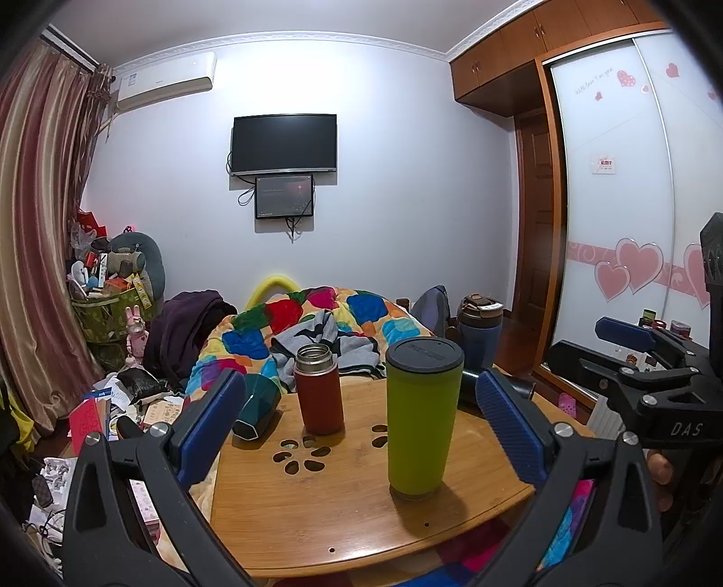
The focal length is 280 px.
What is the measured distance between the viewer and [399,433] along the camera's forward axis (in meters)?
0.219

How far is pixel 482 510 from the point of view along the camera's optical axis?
21.0 centimetres

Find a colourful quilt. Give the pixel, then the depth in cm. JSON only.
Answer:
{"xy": [285, 315], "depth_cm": 98.6}

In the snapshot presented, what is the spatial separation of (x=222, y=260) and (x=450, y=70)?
2599 mm

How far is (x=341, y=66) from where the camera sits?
5.444 feet

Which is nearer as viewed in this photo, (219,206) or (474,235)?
(219,206)

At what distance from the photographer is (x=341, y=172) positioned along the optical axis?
6.211 ft

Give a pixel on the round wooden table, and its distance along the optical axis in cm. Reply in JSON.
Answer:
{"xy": [344, 514], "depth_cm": 22.8}

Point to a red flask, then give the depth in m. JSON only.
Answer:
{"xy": [317, 390], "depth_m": 0.340}

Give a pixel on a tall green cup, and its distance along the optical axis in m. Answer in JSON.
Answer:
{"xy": [422, 416], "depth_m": 0.205}

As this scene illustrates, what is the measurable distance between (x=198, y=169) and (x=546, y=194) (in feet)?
9.311

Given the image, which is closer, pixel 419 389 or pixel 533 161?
pixel 419 389

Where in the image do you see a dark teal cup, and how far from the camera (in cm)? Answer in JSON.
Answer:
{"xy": [257, 408], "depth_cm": 34.9}

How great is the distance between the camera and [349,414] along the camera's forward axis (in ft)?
1.349

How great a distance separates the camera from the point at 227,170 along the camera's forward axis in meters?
1.669

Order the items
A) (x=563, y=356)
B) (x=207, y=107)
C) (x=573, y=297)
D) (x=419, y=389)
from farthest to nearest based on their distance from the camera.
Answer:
(x=207, y=107), (x=573, y=297), (x=419, y=389), (x=563, y=356)

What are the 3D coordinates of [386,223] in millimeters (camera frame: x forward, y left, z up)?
(2079, -186, 525)

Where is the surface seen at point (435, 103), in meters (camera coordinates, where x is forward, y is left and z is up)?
(1.930, -0.634, 1.630)

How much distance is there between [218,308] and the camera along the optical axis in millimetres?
1052

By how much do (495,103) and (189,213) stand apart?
8.878 ft

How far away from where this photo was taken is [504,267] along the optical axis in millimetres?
2499

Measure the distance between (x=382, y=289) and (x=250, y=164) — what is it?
4.521 feet
